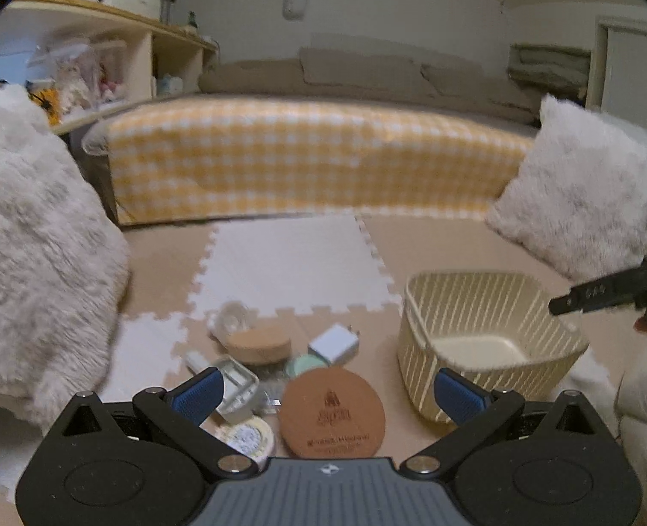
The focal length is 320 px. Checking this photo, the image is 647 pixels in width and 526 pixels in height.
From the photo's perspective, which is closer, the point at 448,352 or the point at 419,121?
the point at 448,352

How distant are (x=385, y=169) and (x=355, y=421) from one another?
18.86 inches

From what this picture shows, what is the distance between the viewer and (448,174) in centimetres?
61.8

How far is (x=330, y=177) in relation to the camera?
0.600m

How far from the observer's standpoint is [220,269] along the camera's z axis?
1.570ft

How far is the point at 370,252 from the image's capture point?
53.7 cm

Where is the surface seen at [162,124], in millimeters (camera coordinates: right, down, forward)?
(-296, -263, 498)

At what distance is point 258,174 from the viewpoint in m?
0.580

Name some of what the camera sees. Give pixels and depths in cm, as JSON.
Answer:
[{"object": "slatted basket", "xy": [487, 348], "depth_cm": 34.4}]

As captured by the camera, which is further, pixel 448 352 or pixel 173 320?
pixel 173 320

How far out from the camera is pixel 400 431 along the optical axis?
0.260 m

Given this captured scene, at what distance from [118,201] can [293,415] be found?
0.567 metres

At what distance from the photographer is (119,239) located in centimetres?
39.9

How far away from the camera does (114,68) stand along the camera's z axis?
677 millimetres

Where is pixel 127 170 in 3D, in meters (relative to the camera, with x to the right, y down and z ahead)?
(-0.383, -0.191, 0.526)

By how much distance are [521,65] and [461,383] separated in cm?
242.7

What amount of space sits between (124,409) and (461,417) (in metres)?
0.118
